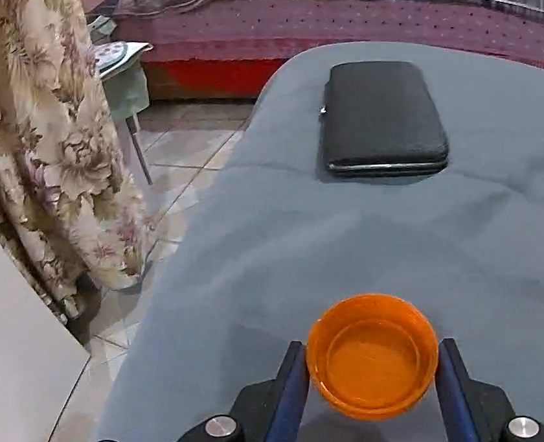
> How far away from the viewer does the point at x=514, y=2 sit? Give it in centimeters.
83.0
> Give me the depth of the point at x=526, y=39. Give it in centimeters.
86.8
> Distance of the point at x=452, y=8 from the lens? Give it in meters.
0.922
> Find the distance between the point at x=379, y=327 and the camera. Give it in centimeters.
11.5
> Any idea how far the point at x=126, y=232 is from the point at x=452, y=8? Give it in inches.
39.0
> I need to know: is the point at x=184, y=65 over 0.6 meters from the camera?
yes
